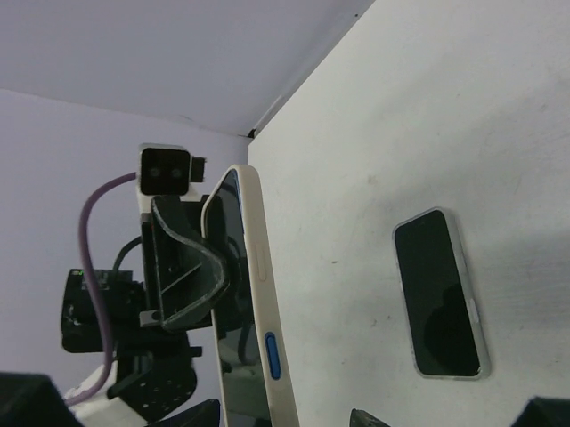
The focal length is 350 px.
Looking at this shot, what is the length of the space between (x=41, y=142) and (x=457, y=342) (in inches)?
31.39

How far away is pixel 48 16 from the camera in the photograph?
50.5cm

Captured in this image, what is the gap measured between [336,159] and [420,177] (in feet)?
0.469

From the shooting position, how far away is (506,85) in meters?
0.259

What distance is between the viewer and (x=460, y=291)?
0.956 feet

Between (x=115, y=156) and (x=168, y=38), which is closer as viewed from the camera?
(x=168, y=38)

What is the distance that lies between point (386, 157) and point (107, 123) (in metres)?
0.641

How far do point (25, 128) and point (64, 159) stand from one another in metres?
0.090

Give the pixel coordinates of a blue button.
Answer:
(273,356)

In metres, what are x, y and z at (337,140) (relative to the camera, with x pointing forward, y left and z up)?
(0.455, -0.071, 0.094)

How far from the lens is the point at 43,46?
56.7 centimetres

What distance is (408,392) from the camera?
35.4 cm

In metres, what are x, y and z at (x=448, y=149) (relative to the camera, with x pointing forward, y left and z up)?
(0.306, -0.145, 0.055)

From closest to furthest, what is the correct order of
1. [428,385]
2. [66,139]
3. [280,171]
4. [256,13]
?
[428,385] → [256,13] → [280,171] → [66,139]

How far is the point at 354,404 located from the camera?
43.6 cm

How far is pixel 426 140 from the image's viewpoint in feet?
1.075

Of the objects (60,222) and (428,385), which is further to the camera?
(60,222)

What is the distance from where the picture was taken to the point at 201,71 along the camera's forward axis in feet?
2.102
